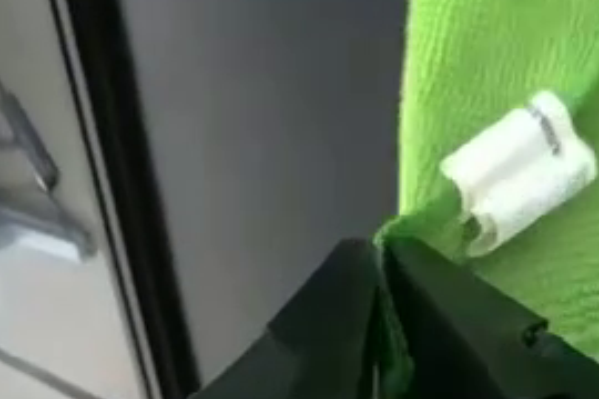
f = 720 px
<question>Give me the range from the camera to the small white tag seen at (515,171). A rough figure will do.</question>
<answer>around 11 cm</answer>
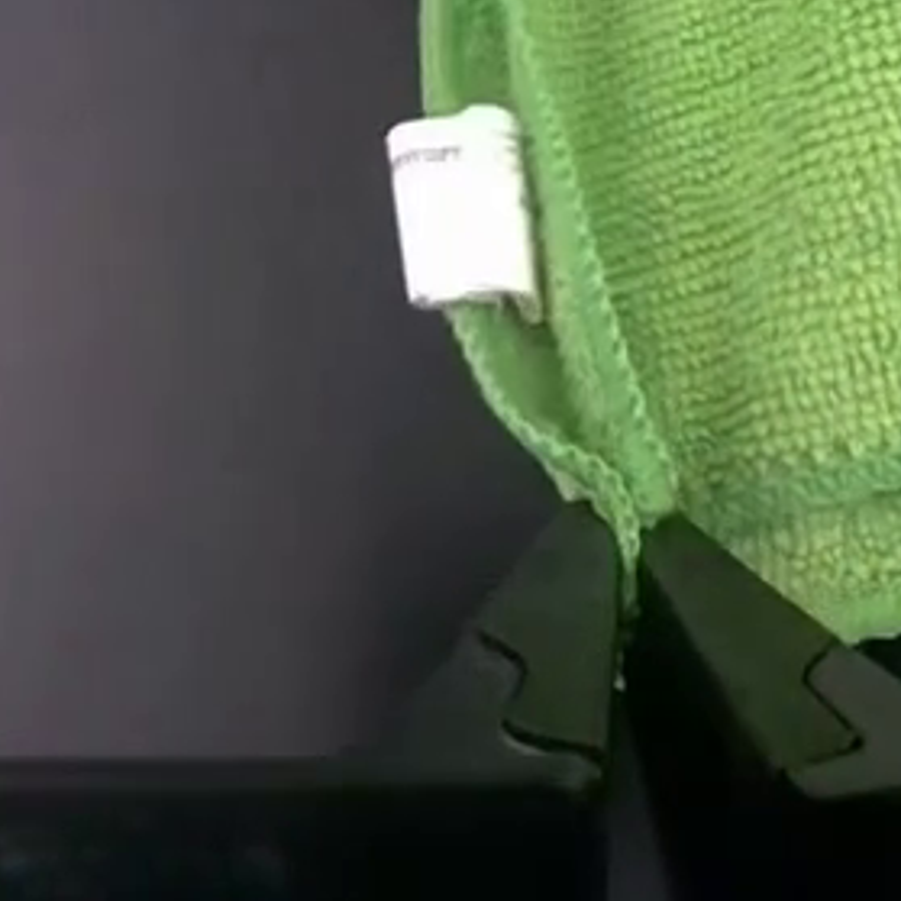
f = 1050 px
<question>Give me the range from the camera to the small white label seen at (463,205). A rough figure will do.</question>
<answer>around 12 cm</answer>
